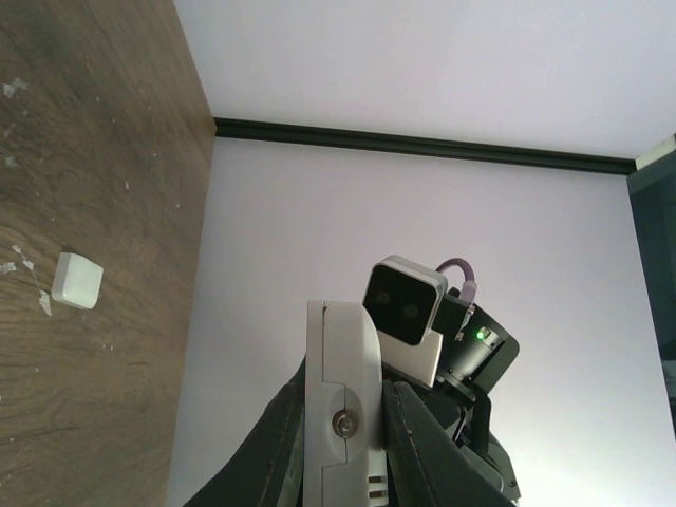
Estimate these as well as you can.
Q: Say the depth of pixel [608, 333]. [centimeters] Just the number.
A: 83.9
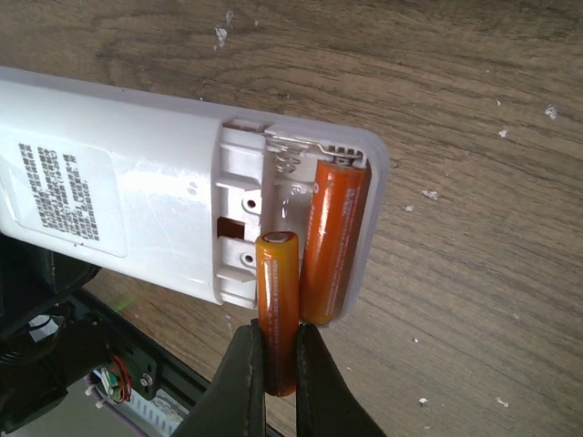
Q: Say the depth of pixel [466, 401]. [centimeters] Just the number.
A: 24.6
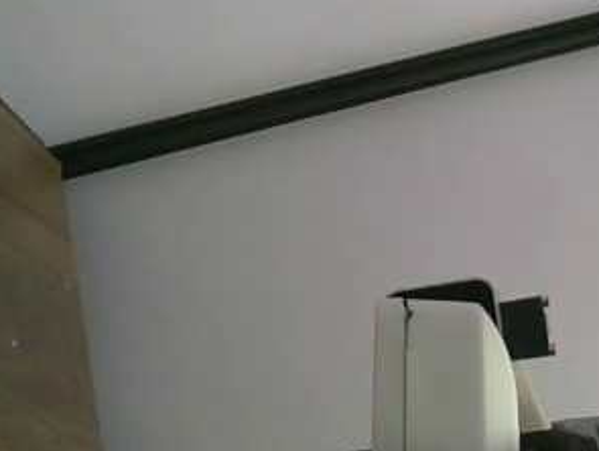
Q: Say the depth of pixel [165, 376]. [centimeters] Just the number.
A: 81.6
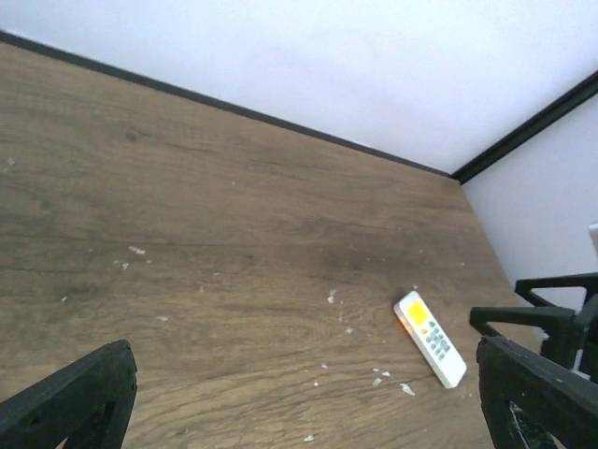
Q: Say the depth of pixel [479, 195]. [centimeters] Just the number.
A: 88.6
